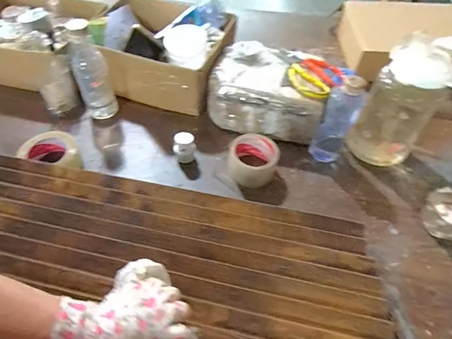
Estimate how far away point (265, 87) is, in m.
0.626
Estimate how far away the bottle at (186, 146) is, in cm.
63.2
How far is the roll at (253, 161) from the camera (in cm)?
61.2
